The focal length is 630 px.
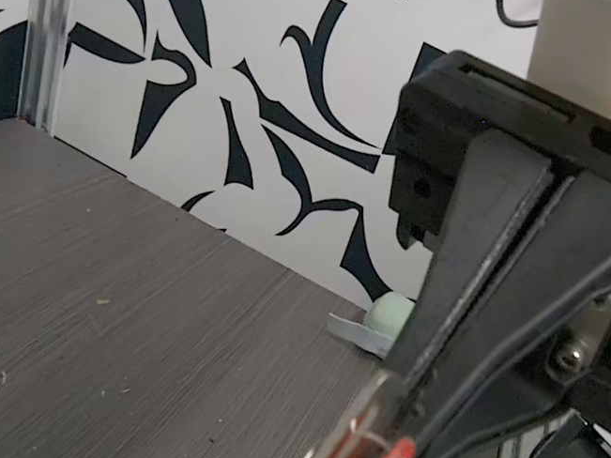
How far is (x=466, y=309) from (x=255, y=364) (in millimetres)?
516

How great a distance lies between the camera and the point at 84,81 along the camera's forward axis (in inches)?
35.81

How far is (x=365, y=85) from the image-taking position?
2.481 feet

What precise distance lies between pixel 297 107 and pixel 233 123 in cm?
9.3

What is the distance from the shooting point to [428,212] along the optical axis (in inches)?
7.07

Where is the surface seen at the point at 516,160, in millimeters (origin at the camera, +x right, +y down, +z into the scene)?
(48, -14, 135)

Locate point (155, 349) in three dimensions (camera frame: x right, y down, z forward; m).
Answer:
(-0.131, 0.103, 0.599)

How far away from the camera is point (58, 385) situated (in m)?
0.536

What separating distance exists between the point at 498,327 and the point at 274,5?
710 millimetres

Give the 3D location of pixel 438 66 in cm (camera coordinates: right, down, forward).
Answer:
(3.6, -4.0, 16.1)

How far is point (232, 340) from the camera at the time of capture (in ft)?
2.109

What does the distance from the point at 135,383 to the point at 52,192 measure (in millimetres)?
302

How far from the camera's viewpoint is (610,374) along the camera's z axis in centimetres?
15.2

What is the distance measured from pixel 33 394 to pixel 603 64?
1.632 feet

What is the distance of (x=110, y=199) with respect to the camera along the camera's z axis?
31.38 inches

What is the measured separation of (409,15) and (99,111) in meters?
0.452

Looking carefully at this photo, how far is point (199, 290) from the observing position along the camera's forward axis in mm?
695

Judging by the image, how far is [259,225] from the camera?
0.872 meters
